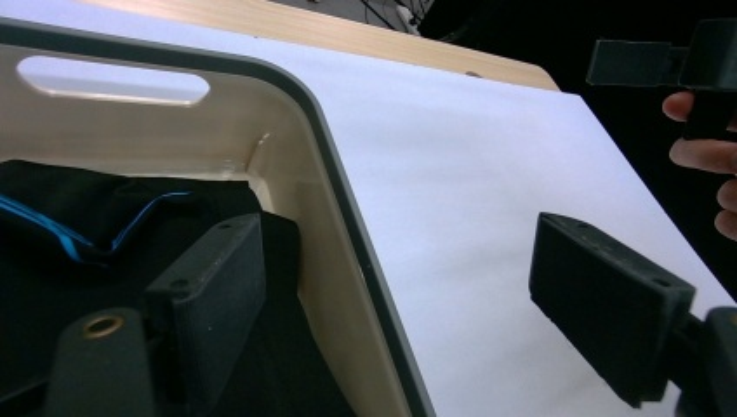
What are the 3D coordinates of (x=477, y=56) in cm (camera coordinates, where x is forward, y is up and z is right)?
(63.1, 25.6, 18.2)

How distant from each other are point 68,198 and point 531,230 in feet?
1.308

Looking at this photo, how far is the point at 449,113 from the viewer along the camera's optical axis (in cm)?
45.8

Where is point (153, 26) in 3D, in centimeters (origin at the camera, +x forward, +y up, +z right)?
(31.4, 15.3, -18.0)

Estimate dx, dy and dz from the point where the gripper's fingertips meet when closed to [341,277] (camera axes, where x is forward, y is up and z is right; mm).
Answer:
(87, -29, -24)

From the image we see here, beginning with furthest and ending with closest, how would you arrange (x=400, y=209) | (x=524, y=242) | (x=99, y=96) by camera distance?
(x=524, y=242), (x=400, y=209), (x=99, y=96)

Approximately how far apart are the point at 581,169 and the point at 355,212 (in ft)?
1.571

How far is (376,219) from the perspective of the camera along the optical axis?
317 millimetres

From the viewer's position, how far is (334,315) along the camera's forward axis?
0.675ft

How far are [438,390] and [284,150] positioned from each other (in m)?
0.197

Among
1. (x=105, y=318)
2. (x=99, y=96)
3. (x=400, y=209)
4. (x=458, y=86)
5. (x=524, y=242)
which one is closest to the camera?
(x=105, y=318)

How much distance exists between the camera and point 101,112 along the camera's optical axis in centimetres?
20.8

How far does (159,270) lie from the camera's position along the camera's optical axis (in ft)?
0.633

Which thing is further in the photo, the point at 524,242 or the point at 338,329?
the point at 524,242

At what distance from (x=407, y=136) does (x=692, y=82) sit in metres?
0.268

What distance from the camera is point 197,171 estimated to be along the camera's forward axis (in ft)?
0.846

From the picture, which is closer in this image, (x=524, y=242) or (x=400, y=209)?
(x=400, y=209)

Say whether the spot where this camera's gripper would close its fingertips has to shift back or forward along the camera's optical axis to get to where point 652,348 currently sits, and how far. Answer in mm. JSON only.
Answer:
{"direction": "back", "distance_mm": 48}

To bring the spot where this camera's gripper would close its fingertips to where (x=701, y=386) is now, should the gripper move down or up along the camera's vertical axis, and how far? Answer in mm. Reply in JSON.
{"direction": "down", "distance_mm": 21}

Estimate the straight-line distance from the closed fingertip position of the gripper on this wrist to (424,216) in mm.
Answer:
237

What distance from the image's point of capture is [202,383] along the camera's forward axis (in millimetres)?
66

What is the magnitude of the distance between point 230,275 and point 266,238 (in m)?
0.147

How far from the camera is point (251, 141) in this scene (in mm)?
261

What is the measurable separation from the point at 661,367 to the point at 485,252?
0.299m

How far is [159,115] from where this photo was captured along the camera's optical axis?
0.222 meters

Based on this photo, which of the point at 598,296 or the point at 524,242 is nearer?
the point at 598,296

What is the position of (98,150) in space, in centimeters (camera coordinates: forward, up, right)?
(22.1, 3.5, -16.0)
